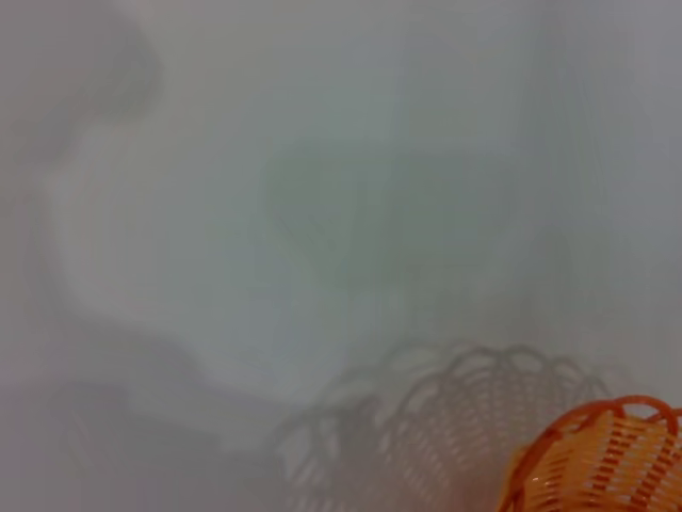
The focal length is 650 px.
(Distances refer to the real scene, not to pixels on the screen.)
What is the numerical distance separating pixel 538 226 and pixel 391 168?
0.285 feet

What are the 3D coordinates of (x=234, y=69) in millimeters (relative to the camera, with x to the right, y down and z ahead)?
(-30, -57, 198)

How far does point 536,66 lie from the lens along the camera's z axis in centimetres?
29.1

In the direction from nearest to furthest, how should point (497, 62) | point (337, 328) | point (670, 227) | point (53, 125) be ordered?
point (53, 125), point (337, 328), point (497, 62), point (670, 227)

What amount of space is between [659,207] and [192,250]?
27.1 centimetres

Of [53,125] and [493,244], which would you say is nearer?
[53,125]

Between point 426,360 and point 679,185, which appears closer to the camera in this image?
point 426,360

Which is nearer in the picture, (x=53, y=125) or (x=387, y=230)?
(x=53, y=125)

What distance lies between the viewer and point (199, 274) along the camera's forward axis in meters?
0.185

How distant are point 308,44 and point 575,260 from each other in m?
0.163

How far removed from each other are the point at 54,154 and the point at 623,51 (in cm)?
28.9

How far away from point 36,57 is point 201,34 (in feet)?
0.156

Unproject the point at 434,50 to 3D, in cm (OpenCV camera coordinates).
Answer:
(3.9, -8.0, 25.2)

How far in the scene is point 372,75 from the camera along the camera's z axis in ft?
0.761

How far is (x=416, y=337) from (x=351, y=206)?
0.178ft

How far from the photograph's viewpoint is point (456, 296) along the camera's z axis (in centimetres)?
25.0

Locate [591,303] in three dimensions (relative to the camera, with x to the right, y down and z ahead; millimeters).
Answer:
(121, 21, 306)

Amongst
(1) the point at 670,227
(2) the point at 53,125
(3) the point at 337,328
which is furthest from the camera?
(1) the point at 670,227

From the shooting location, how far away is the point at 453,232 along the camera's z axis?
0.252 m

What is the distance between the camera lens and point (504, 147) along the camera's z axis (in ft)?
0.899

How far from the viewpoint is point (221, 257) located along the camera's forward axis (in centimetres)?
19.0

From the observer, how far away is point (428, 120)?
24.8cm

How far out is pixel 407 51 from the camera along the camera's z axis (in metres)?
0.243
